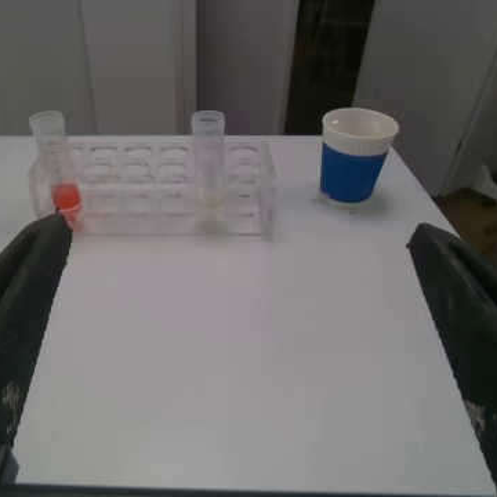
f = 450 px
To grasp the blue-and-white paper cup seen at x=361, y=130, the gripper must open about 6 centimeters.
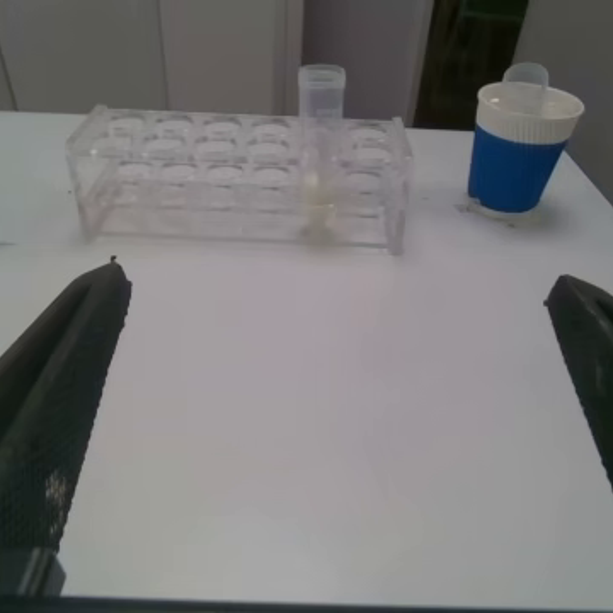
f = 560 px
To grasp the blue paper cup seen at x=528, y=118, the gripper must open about 6 centimeters.
